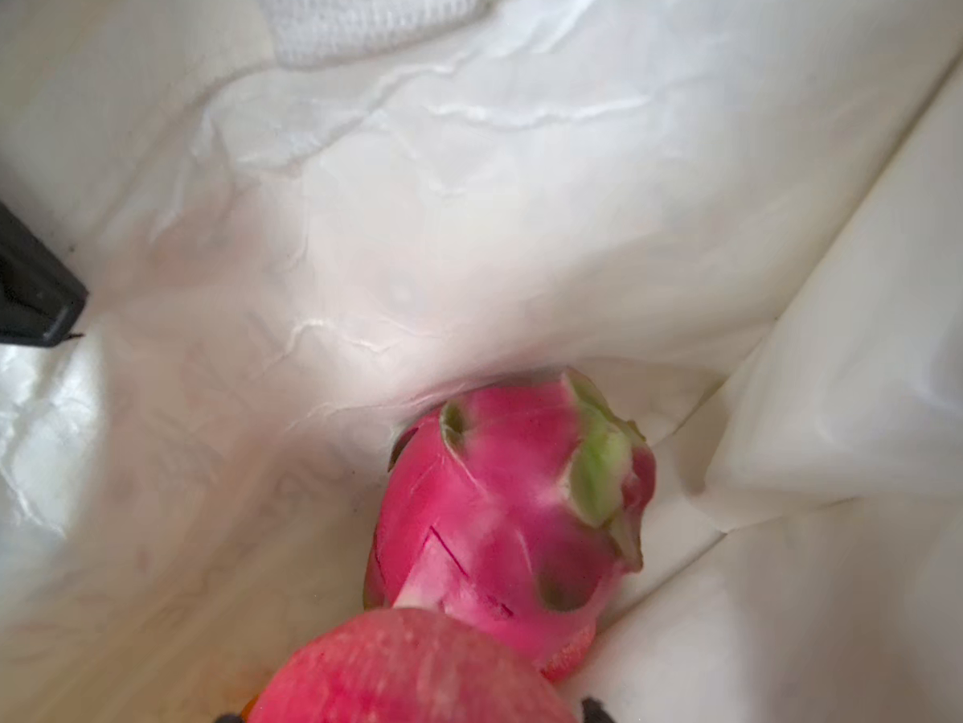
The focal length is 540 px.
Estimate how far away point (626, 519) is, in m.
0.164
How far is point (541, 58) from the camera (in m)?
0.091
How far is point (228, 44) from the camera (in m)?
0.098
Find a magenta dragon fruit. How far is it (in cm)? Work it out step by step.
Pixel: (521, 473)
Edge pixels: (391, 458), (640, 555)
Span in the image = √((640 - 391)² + (555 - 458)²) = 267 px
Physical span ≈ 8.3 cm
Depth = focal length × physical span / span in the image = 540 × 8.3 / 267 = 16.8 cm
